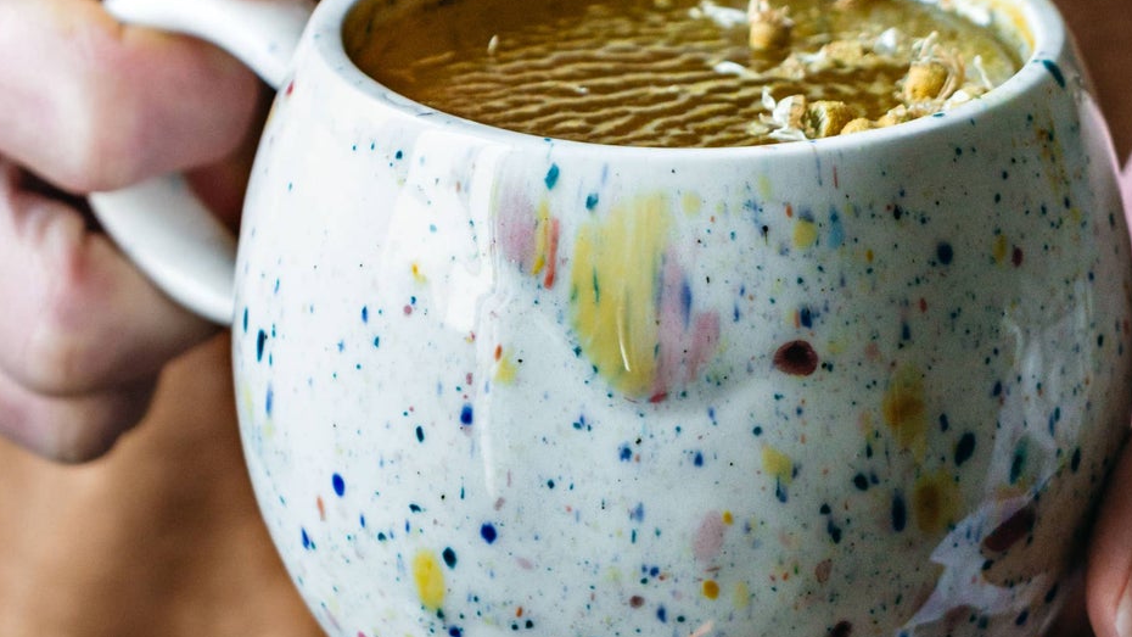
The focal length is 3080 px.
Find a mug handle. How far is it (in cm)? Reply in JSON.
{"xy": [171, 200], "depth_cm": 40.4}
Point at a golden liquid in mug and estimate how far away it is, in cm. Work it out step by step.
Position in the image: (677, 44)
Endpoints: (345, 33), (1019, 49)
Apparent size = √((1019 - 345)² + (49 - 33)²) = 674 px
Real size ≈ 8.4 cm
Distance from the camera = focal length × real size / apparent size = 3080 × 8.4 / 674 = 38.4 cm
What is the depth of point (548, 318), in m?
0.33
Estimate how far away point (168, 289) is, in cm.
39.8
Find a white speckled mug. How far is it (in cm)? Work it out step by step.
Position in the image: (666, 392)
Endpoints: (112, 234), (1102, 471)
Apparent size = √((1102 - 112)² + (471 - 234)²) = 1018 px
Real size ≈ 11.1 cm
Distance from the camera = focal length × real size / apparent size = 3080 × 11.1 / 1018 = 33.6 cm
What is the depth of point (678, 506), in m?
0.33
